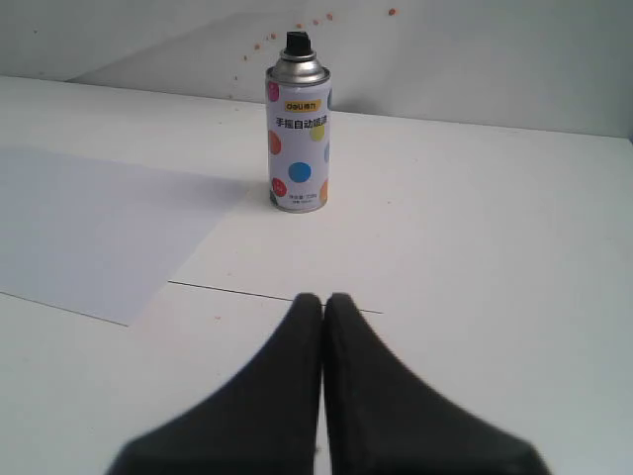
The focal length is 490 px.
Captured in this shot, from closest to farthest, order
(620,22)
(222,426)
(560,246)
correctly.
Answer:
(222,426) < (560,246) < (620,22)

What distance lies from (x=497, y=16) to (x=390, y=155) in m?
0.214

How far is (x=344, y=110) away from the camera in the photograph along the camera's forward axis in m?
0.708

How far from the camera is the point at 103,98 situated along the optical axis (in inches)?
28.32

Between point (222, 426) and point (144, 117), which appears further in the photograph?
point (144, 117)

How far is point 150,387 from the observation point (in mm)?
310

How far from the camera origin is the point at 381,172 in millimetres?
555

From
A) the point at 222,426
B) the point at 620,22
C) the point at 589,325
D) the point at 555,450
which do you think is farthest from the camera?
the point at 620,22

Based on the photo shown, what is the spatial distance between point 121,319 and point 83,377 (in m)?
0.051

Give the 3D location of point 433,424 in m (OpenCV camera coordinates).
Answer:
(0.016, 0.027, 0.066)

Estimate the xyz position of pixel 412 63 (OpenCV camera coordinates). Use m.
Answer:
(0.129, -0.205, 0.651)

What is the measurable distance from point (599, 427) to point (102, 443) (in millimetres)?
292

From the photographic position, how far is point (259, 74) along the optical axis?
70.0cm

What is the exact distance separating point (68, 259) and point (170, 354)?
14.7cm

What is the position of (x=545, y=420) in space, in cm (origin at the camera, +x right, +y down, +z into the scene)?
(13.9, 12.2, 29.8)

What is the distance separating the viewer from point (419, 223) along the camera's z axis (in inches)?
18.55

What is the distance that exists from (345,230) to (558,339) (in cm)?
19.5

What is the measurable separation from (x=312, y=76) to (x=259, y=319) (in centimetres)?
20.5

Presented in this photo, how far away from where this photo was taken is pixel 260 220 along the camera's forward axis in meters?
0.469

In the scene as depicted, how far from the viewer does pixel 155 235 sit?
44.5 centimetres

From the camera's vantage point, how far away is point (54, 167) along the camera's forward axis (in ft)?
1.780

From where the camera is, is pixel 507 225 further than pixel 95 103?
No
